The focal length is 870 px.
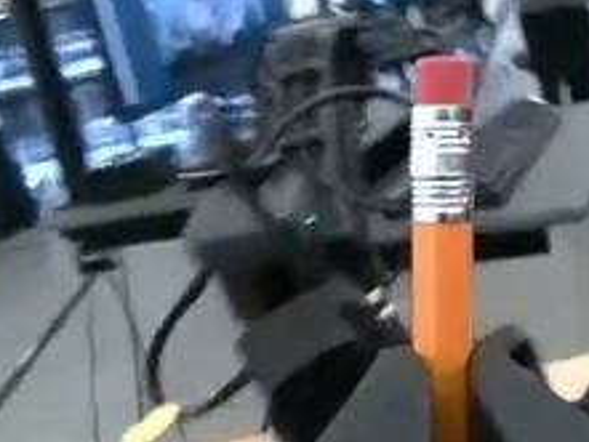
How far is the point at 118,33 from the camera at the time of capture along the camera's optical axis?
44.01 inches

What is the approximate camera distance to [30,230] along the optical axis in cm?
550.1

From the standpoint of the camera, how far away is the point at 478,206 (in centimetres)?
100.8

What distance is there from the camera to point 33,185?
5.402 metres

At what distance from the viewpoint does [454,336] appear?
0.100 meters

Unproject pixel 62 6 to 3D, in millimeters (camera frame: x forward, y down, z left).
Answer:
(1289, -312, 334)

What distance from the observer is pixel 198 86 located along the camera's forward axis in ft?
4.170

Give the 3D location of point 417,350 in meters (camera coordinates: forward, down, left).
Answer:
(0.102, 0.015, -0.015)

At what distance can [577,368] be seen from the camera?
27.84 inches

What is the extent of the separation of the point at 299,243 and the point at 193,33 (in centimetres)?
92.8

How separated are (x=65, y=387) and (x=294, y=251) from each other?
10.349ft

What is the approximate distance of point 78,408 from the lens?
315.5 cm

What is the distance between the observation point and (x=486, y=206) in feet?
3.285

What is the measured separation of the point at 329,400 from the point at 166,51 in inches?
35.41

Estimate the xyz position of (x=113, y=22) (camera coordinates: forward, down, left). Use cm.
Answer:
(111.6, -25.1, 22.7)
